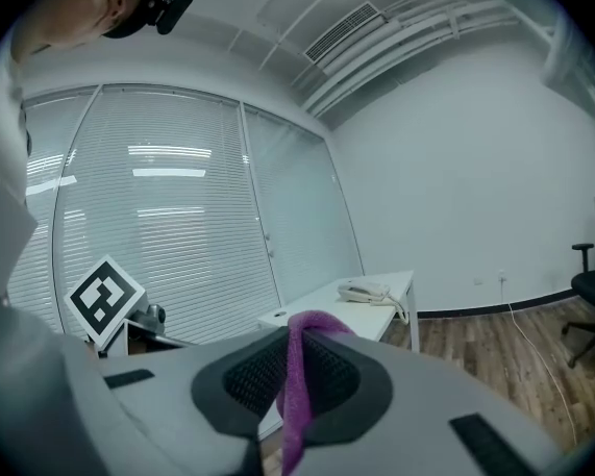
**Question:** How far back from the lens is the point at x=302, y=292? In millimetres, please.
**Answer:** 1058

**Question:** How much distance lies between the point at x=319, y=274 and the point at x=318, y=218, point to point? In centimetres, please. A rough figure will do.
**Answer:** 49

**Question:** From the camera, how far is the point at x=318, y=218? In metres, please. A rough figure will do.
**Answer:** 1.38

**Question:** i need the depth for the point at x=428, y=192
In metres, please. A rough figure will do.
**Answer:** 1.29

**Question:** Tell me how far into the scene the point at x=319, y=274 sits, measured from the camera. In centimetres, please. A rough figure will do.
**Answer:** 122

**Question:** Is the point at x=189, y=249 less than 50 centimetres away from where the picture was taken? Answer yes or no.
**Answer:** no

